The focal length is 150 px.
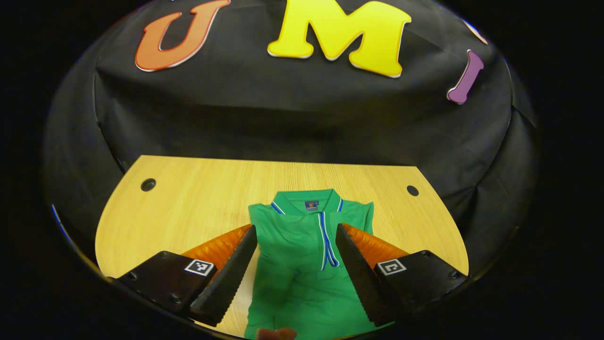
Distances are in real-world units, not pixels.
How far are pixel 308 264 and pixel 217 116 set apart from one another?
391 millimetres

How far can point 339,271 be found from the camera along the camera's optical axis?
205 millimetres

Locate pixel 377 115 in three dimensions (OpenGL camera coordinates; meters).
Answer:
(0.192, 0.163, -0.324)

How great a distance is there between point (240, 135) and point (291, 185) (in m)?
0.19

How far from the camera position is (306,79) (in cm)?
24.6

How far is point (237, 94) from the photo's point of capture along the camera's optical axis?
0.833ft

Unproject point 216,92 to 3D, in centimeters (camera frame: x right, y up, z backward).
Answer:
(-17.7, 18.8, -23.8)

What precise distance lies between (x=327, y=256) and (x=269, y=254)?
10.1 centimetres

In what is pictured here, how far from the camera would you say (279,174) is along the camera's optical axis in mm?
367

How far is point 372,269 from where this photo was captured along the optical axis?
6.7cm

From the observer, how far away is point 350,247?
3.98 inches

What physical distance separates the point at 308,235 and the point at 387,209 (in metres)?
0.21

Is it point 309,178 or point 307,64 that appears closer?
point 307,64

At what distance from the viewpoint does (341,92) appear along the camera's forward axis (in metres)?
0.28

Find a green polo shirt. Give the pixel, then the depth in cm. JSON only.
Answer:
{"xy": [302, 269], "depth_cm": 20.8}

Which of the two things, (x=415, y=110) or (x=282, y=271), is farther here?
(x=415, y=110)

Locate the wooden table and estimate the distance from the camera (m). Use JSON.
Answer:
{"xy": [197, 198], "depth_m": 0.274}

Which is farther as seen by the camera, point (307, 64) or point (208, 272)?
point (307, 64)

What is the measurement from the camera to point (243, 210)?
0.904ft
